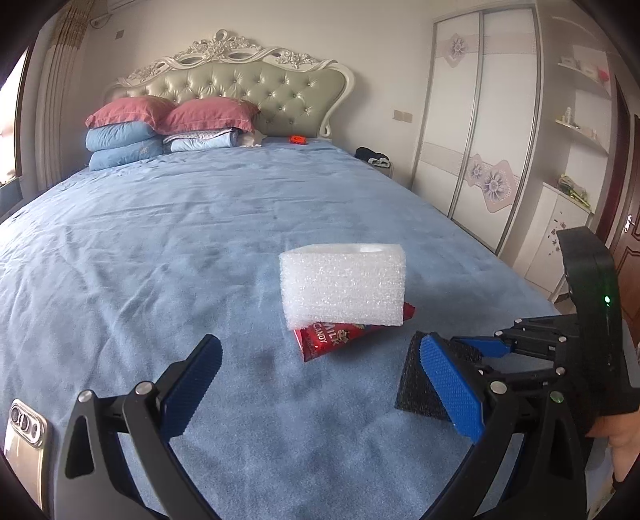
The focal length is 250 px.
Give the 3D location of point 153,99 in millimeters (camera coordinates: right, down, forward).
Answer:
(-1069, -1073, 1006)

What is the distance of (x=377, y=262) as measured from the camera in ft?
0.477

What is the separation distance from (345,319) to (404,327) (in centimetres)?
9.4

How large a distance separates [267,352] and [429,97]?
2.449 m

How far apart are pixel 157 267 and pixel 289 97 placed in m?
1.774

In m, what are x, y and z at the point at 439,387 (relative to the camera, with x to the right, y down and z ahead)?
(0.049, 0.049, 0.085)

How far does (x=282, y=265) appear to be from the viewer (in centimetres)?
16.4

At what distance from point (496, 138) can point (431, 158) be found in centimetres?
73.7

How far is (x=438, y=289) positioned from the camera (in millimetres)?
285

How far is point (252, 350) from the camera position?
0.187m

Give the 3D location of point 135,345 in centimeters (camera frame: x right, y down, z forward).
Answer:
(-16.7, 6.9, 16.5)

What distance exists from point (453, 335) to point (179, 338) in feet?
0.852

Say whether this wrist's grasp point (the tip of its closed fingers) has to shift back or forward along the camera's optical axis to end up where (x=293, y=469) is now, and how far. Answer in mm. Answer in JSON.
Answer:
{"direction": "back", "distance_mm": 20}

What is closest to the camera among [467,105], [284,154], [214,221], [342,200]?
[214,221]

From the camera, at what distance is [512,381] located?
4.06 inches

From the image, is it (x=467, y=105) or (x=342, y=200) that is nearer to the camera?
(x=342, y=200)

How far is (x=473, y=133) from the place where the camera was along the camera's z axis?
4.439ft

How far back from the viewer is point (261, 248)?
0.324 metres

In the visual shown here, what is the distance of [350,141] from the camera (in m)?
1.905

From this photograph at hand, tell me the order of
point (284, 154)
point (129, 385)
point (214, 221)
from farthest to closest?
point (284, 154)
point (214, 221)
point (129, 385)

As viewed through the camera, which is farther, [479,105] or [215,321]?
[479,105]

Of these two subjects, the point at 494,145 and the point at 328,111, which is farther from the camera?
the point at 328,111

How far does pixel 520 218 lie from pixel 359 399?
1.595 m

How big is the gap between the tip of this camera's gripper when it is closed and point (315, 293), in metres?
0.034

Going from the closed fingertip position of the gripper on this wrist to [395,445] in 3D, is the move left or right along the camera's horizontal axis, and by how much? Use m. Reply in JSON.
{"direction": "right", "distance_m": 0.048}

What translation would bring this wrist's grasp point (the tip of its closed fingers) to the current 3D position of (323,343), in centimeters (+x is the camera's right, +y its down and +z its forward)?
(0.2, 2.1, 4.5)

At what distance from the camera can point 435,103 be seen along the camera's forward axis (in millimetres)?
1653
